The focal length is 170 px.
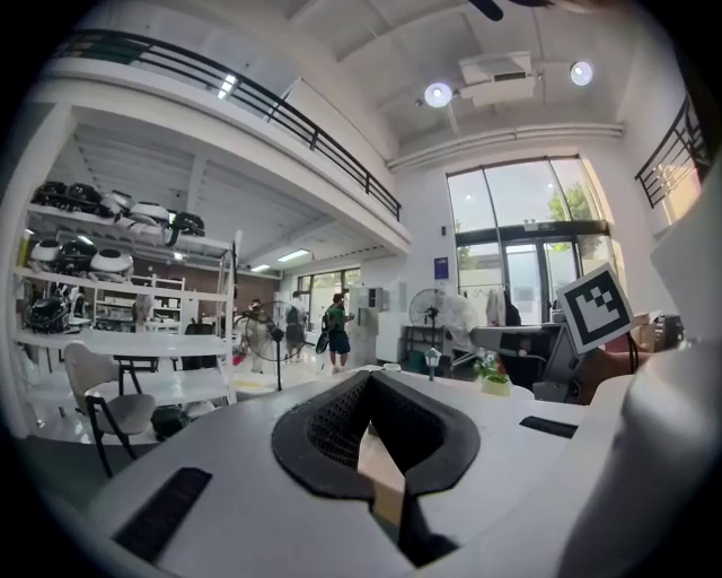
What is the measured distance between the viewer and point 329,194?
2.004m

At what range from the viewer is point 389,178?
13.706ft

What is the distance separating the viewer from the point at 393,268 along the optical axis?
4.191 m

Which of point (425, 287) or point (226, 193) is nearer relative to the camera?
point (226, 193)

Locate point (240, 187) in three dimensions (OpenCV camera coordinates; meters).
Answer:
(-1.741, -1.399, 1.866)

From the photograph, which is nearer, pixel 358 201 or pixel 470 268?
pixel 358 201

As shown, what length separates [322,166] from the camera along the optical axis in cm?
176.2

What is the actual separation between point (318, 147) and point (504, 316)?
13.503 ft

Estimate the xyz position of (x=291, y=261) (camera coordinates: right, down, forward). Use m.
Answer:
(-2.441, -0.885, 5.321)

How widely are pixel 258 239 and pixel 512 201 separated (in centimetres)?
596.2

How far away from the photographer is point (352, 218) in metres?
2.394

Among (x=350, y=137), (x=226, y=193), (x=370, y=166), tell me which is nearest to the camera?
(x=226, y=193)

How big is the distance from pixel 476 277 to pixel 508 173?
107.39 inches

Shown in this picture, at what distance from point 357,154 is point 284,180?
240.3 cm

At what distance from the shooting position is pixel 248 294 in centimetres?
559.0

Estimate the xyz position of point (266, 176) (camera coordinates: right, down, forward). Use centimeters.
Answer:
(-101.3, -114.3, 142.2)

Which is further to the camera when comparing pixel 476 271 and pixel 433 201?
pixel 433 201

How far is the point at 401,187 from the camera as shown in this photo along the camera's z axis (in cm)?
428.3

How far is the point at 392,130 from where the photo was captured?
146.31 inches

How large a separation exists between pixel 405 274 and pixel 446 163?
10.353ft

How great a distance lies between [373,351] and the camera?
3764 mm

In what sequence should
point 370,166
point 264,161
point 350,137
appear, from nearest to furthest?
point 264,161
point 350,137
point 370,166

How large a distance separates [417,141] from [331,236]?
373.3cm
